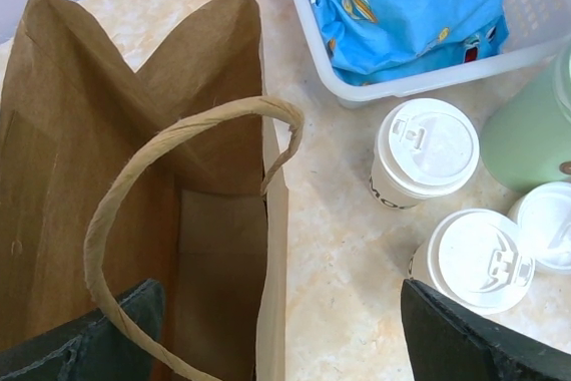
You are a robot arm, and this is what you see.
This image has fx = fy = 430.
* **the loose white lid located at (562,226) horizontal side vs hand:** Right.
* **sensor-to-loose white lid located at (562,226) distance:** 17.3 inches.
